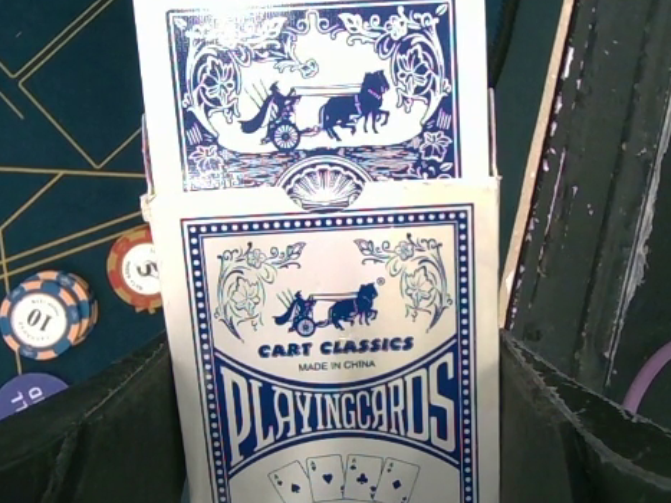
Question: Say which is more distant from the camera: the spot at (17, 283) or the spot at (178, 81).
Answer: The spot at (17, 283)

Question: I'm trying to tell which is farther from the camera, the spot at (638, 255) or the spot at (411, 395).
Answer: The spot at (638, 255)

Question: How far does the spot at (384, 413) lie from the point of view of this shot? Round it.
Answer: 4 inches

Question: how far is it the spot at (411, 395) to the spot at (17, 283)
Round it.
Answer: 11 inches

Question: How far do you reckon the spot at (638, 255) is from the spot at (178, 81)? Round it.
Answer: 12 inches

Question: Compute the depth of the spot at (543, 384) in camera coordinates. Round it.
Answer: 4 inches

Question: depth from camera for the spot at (457, 321)
Round it.
Answer: 5 inches

